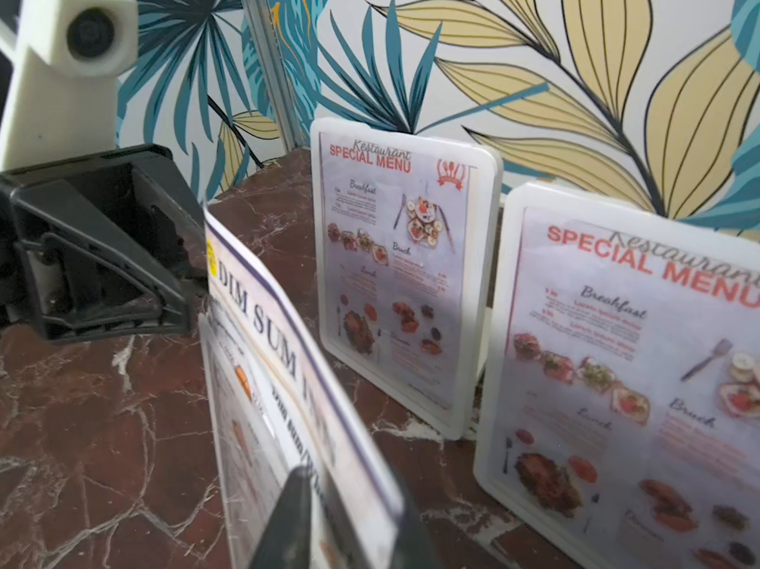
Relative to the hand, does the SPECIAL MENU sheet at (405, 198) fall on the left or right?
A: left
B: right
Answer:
B
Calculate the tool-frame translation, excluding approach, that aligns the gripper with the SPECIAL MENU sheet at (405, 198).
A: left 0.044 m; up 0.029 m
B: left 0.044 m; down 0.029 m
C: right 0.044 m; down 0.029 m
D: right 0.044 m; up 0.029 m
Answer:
C
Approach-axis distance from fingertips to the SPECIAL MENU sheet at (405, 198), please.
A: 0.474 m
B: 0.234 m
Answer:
B
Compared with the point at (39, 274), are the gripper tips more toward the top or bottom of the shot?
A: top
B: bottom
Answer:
B
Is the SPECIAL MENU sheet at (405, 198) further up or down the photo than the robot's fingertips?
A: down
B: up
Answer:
B
